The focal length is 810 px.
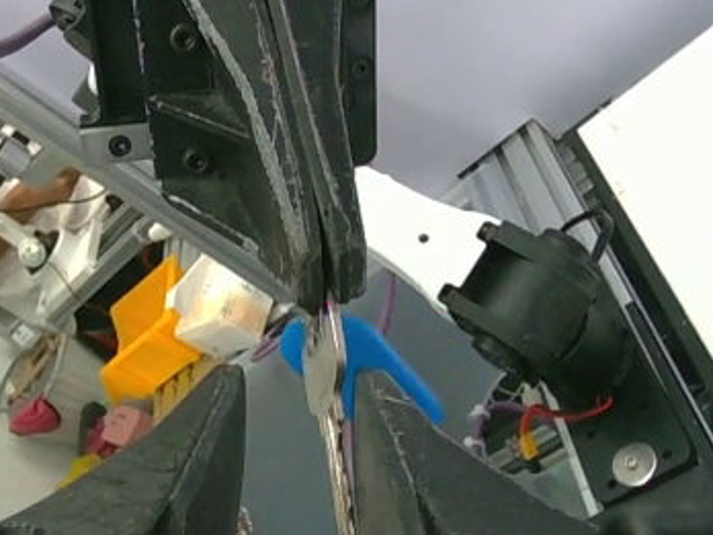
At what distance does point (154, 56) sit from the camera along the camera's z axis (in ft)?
0.618

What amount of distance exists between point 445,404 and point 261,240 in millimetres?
530

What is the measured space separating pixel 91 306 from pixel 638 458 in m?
1.185

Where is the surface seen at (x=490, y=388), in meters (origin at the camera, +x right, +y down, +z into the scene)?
(0.107, 0.097, 0.650)

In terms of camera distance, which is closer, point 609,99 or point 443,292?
point 443,292

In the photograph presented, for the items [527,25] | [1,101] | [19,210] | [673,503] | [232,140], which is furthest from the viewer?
[19,210]

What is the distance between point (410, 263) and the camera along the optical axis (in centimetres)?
51.5

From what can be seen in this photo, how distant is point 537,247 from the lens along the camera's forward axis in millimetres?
493

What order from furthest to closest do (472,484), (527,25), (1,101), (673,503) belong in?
1. (527,25)
2. (1,101)
3. (673,503)
4. (472,484)

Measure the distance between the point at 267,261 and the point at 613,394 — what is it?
1.455 feet

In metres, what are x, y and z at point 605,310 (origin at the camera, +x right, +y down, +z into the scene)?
(0.173, 0.030, 0.573)

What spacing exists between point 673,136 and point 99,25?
1.827 feet

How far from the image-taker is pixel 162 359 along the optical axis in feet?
3.229

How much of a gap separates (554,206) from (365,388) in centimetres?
60.1

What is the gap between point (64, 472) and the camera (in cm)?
259.5

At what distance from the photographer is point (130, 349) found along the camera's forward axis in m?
0.973

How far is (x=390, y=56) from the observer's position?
2.401ft

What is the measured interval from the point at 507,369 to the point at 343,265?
0.395 metres

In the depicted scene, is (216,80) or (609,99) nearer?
(216,80)

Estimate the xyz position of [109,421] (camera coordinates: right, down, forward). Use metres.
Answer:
(-0.783, 0.488, 2.510)

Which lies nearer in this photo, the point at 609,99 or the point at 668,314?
the point at 668,314

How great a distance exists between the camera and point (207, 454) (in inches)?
3.84

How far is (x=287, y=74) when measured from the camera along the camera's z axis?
158 millimetres
